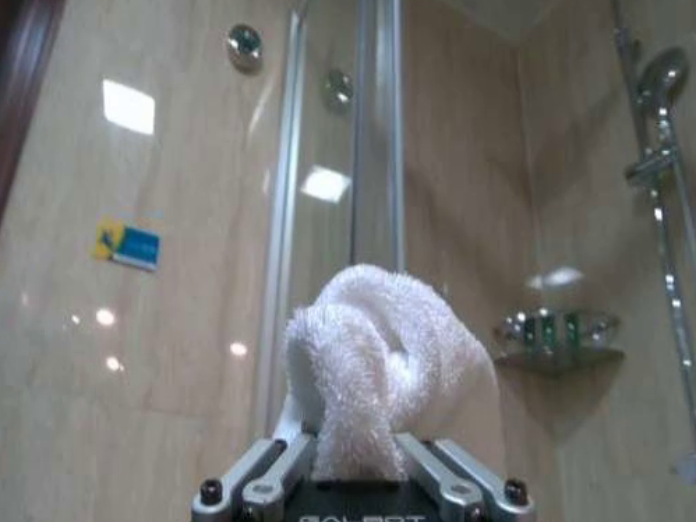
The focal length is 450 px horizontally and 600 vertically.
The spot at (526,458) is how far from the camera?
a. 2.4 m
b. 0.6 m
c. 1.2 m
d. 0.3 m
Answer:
c.
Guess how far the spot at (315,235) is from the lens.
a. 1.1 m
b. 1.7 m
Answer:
a.
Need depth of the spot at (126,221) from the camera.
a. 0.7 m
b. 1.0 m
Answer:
b.
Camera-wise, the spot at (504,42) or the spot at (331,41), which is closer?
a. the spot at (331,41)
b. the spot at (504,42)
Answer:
a.
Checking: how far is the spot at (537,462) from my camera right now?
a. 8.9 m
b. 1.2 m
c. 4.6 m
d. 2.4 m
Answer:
b.
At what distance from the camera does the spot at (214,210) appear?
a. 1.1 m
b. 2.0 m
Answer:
a.
